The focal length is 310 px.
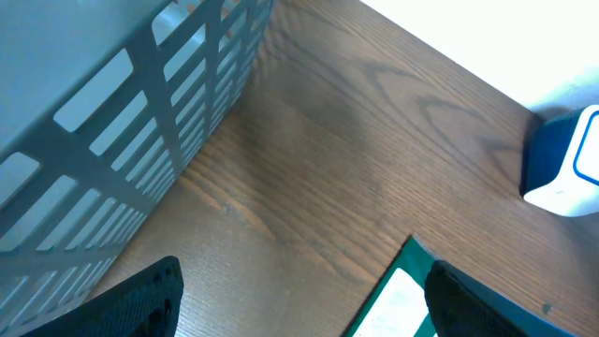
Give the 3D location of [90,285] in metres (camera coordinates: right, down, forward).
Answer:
(-0.150, 0.083, 0.214)

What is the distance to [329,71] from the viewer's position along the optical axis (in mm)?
392

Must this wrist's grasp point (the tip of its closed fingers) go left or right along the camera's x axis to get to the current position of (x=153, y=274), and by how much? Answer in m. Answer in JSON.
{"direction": "left", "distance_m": 0.039}

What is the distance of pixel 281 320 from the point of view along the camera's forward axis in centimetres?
29.6

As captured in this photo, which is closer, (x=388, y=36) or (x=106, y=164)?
(x=106, y=164)

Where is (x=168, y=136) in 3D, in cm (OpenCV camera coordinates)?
(-7.4, -1.8, 16.9)

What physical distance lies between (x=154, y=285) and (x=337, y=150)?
0.977 ft

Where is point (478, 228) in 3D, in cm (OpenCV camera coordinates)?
(22.5, 7.6, 38.4)

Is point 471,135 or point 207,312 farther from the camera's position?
point 471,135

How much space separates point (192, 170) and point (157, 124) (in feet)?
0.589

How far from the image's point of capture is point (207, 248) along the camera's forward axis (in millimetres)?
297

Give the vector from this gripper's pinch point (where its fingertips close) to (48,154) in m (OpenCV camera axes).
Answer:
(-0.066, -0.037, -0.016)

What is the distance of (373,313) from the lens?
0.316m

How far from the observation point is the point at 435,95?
0.426 m

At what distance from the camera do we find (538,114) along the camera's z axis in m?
0.466

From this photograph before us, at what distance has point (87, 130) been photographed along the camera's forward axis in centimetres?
8.8

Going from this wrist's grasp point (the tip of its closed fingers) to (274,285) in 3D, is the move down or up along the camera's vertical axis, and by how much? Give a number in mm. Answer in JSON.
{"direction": "down", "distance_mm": 83}

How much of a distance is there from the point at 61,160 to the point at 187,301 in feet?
0.770

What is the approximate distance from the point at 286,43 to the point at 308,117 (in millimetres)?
104

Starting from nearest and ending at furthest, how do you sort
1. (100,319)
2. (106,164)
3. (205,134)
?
(100,319) < (106,164) < (205,134)

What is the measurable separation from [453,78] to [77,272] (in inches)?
19.02

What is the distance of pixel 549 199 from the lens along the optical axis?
39.6 cm

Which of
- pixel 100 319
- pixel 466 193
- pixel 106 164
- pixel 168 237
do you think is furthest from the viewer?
pixel 466 193

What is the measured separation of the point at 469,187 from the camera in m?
0.398

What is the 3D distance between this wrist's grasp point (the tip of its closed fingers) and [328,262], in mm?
240

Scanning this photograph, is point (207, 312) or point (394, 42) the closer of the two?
point (207, 312)

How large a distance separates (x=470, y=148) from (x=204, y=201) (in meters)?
0.353
